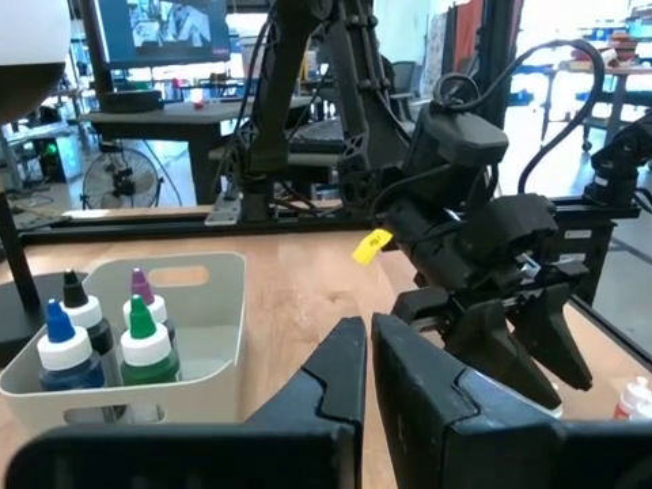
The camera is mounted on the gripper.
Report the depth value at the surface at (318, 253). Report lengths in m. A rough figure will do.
0.62 metres

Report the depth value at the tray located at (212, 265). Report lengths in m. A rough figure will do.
0.41 metres

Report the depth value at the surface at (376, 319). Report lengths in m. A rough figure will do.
0.10 metres

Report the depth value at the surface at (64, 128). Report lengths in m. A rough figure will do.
4.14 metres

